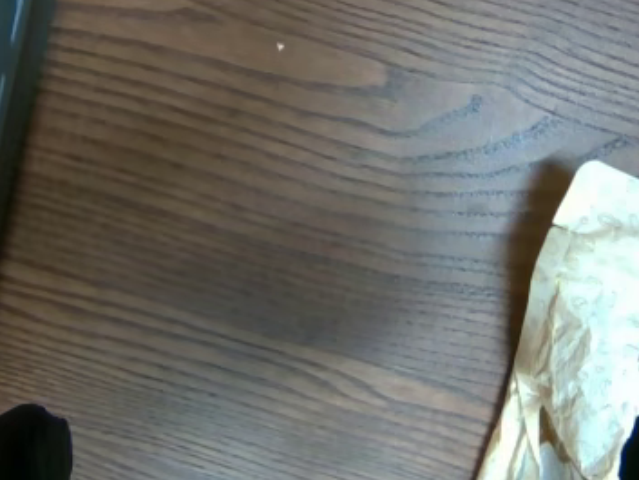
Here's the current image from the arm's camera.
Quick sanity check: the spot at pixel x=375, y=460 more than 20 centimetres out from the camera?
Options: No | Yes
Yes
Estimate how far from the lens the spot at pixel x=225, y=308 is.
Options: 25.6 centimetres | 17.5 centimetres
25.6 centimetres
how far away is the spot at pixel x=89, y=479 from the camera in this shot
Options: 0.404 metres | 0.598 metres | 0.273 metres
0.273 metres
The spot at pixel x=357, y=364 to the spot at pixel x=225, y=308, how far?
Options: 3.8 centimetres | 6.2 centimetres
6.2 centimetres
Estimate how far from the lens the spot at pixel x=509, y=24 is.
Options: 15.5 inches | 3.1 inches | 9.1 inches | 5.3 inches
9.1 inches
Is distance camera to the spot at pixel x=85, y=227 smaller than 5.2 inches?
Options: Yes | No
No
